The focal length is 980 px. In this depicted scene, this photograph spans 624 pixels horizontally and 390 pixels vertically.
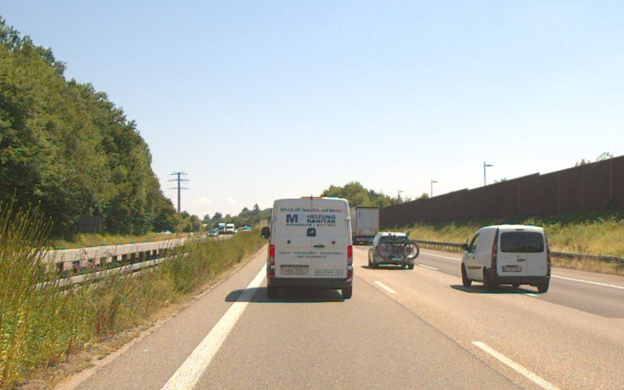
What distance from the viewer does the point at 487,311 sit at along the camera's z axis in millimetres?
19794

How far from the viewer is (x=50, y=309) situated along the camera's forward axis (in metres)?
11.6

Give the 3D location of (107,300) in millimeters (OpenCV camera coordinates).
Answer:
(-3181, 1571, 15254)

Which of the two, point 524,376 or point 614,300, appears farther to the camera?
point 614,300

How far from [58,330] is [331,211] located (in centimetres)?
1072

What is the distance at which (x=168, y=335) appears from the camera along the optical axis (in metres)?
14.6

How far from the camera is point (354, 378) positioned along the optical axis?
10.5m

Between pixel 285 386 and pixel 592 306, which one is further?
pixel 592 306

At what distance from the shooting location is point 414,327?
1628cm

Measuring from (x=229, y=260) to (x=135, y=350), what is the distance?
29115mm

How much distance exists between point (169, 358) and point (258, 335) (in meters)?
2.84

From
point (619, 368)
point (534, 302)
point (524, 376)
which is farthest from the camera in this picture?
point (534, 302)

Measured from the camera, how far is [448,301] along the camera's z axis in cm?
2274

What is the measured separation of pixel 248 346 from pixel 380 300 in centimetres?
977

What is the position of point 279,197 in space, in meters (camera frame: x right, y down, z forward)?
(-0.72, 0.05, 21.57)

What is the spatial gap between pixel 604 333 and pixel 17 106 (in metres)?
71.3

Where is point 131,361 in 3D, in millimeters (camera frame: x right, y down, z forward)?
(-2152, 1895, 11697)

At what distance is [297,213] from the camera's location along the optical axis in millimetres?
21260

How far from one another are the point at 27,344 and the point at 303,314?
9.05m

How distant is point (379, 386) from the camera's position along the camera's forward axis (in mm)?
9897

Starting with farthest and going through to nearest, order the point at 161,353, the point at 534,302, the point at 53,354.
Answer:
the point at 534,302 → the point at 161,353 → the point at 53,354

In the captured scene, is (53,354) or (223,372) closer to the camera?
(53,354)

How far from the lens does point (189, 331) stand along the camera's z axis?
15.2 m
